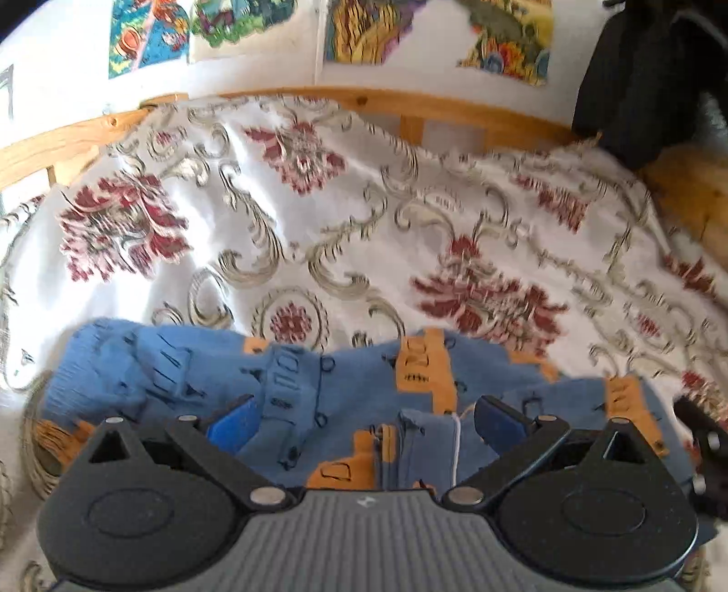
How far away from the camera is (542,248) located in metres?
0.425

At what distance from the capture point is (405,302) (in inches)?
12.77

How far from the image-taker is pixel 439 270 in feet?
1.257

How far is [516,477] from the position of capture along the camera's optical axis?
0.062 m

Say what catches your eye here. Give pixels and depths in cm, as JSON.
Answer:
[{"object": "floral bedspread", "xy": [364, 237], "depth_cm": 38.7}]

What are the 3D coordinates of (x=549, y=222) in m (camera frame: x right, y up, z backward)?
(0.263, 0.135, -0.432)

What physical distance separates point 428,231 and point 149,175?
35.7 cm

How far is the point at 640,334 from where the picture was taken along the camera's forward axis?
0.957 feet

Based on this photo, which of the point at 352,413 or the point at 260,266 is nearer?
the point at 352,413

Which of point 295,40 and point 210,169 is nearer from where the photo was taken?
point 210,169

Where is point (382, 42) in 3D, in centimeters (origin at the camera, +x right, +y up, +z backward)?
(2.9, 60.0, -56.6)

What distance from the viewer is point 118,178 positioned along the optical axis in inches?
10.87

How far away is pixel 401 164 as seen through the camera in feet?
1.498

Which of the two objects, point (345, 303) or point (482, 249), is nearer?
point (345, 303)

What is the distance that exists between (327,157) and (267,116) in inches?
6.70

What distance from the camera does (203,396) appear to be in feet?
0.598

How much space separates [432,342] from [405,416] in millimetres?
81

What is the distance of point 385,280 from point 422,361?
4.94 inches
